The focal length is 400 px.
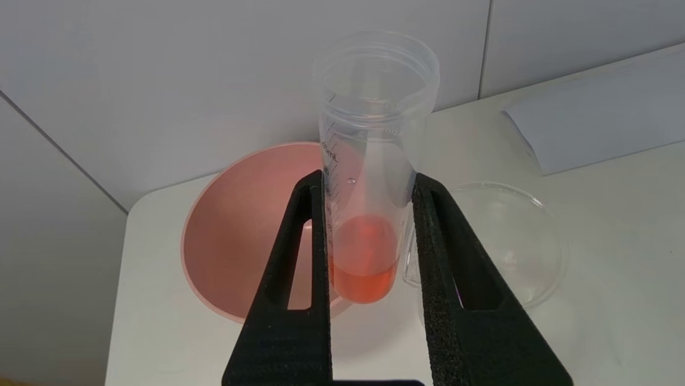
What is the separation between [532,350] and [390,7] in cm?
31.6

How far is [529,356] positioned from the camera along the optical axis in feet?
0.225

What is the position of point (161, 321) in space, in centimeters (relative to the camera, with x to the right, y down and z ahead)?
(-15.4, 10.9, 33.7)

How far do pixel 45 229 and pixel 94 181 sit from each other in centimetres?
9.4

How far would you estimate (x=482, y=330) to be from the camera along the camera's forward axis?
0.074 m

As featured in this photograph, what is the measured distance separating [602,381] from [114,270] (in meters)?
0.532

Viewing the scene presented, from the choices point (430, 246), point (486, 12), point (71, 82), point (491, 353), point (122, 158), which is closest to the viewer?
point (491, 353)

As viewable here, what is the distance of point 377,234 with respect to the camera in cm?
12.5

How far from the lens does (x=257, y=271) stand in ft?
1.099

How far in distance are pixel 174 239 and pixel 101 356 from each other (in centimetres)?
48.9

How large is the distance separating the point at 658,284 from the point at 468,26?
0.252 metres

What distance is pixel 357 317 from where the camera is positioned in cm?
31.3

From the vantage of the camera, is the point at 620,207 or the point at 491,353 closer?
the point at 491,353

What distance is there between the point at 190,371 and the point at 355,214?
260 mm

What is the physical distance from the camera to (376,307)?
0.315 m

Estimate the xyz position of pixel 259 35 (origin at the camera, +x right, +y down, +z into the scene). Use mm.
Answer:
(-67, -125, 323)

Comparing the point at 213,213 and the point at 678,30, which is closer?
the point at 213,213

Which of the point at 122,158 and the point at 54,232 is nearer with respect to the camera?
the point at 122,158

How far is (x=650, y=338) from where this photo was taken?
26.9 cm

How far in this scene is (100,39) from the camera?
293 millimetres

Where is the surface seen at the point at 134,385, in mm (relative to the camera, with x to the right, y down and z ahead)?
(-164, 151, 309)

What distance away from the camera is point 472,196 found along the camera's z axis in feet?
1.175

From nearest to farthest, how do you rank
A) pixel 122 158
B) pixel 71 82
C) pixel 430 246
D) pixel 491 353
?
pixel 491 353 < pixel 430 246 < pixel 71 82 < pixel 122 158
